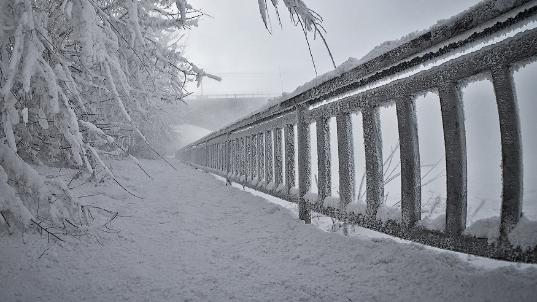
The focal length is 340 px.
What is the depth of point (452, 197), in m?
1.362
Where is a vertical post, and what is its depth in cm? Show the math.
Pixel: (509, 150)
Opposite edges: (504, 65), (507, 240)
Size in pixels = sqrt((507 - 504)^2 + (240 - 65)^2) = 175 px
Physical size ≈ 68.0 cm
Distance = focal length * physical size / size in pixels = 340 * 68.0 / 175 = 132.1 cm
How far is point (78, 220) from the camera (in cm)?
154.3
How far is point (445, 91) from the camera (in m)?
1.375
